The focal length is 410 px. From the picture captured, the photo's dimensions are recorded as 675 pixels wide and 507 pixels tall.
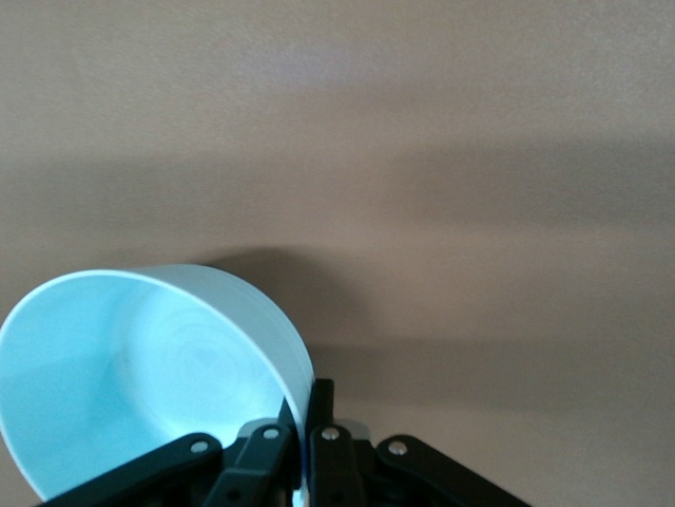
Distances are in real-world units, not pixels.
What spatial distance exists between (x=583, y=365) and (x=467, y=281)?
0.063 m

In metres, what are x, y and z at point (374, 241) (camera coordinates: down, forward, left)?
(-0.006, 0.167, -0.014)

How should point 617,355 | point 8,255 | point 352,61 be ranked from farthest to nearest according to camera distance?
point 8,255 > point 617,355 > point 352,61

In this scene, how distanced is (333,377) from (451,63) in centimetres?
13.9

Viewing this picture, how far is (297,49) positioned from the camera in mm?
148

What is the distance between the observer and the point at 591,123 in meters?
0.143

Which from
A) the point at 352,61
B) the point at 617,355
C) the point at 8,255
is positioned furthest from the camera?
the point at 8,255

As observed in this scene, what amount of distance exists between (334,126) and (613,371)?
15.3 cm

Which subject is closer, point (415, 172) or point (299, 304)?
point (415, 172)

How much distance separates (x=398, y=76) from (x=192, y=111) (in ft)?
0.265

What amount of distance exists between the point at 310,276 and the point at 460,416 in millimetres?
95

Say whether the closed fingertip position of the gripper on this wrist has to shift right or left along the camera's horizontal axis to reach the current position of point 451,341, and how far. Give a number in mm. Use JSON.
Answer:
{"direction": "right", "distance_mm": 59}

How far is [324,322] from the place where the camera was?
18.1 cm

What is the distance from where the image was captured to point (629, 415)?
0.175 meters

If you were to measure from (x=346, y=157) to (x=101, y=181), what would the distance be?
107 mm

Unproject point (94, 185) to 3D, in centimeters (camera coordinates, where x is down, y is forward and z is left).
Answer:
(-3.0, 17.6, 10.7)

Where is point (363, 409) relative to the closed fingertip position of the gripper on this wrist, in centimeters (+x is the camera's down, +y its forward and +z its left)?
(1.3, 2.9, -2.2)

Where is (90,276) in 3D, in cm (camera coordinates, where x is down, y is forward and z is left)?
(0.7, 13.5, 8.4)

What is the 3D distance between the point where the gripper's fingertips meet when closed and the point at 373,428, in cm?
4.8

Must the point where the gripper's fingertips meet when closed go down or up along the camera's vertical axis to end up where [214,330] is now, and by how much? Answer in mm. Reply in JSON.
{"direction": "up", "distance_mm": 29}

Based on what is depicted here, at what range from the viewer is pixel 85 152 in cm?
17.2

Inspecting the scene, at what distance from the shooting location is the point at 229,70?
0.154m

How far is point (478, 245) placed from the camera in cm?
16.2

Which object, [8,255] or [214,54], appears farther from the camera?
[8,255]

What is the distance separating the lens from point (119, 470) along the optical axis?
0.101 metres

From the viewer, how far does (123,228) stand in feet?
0.592

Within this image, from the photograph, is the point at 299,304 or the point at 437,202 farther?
the point at 299,304
